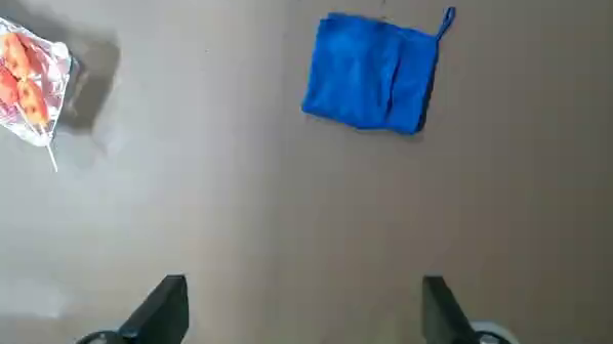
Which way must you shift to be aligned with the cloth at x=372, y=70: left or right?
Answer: right
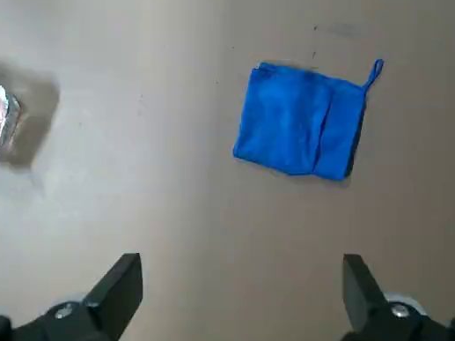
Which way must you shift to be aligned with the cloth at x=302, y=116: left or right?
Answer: right
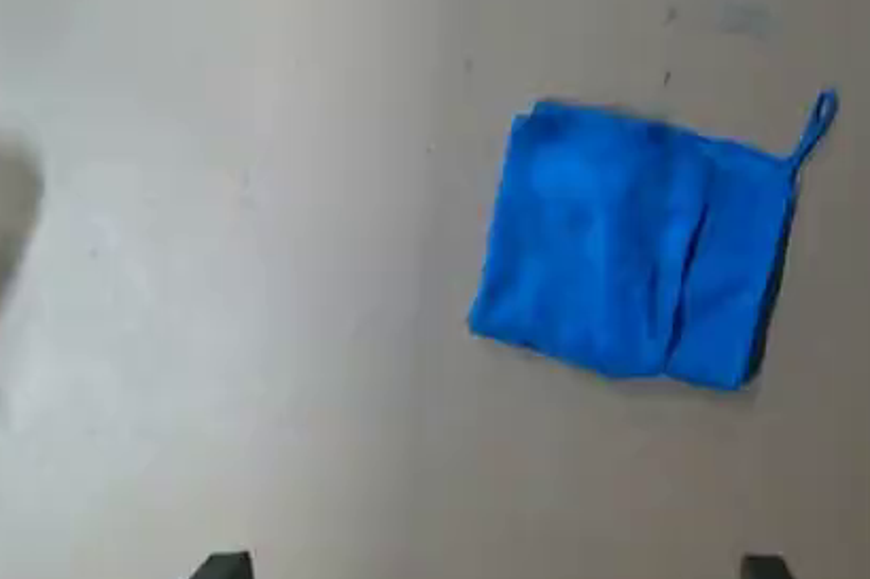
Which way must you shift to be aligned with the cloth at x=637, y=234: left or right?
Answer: right
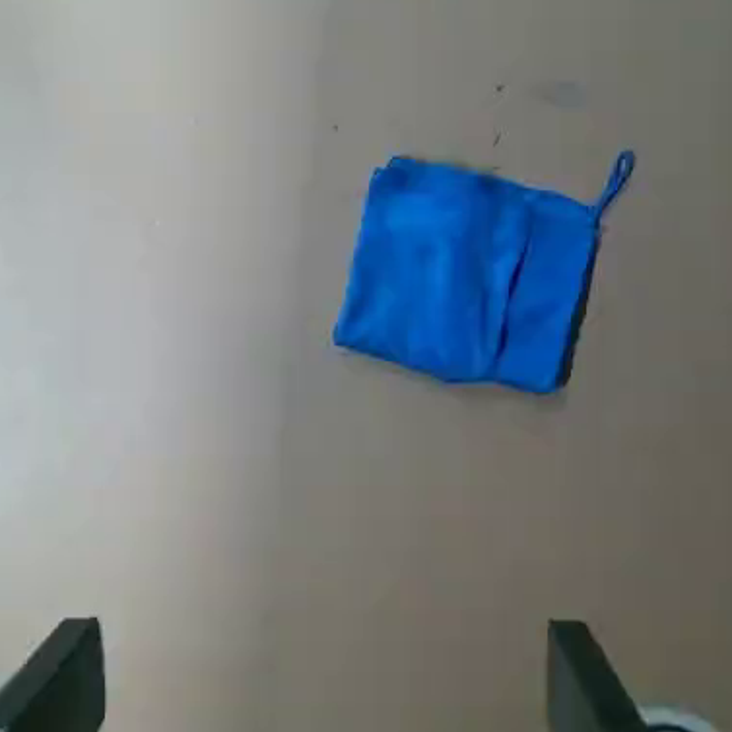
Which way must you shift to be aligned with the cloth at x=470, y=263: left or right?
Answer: right
